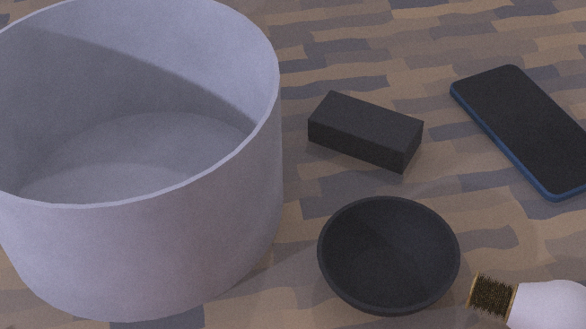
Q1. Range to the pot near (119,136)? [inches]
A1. It's about 22.4 inches away.

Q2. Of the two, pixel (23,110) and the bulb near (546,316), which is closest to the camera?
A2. The bulb near (546,316), by the look of it.

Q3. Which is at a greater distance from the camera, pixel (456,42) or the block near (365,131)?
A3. Pixel (456,42) is the farther one.

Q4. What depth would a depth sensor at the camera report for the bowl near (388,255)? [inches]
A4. About 18.9 inches.

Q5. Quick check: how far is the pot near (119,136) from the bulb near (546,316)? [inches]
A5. The distance is about 13.4 inches.

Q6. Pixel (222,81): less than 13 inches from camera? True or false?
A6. False

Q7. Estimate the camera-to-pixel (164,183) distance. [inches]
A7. Maybe 21.0 inches.

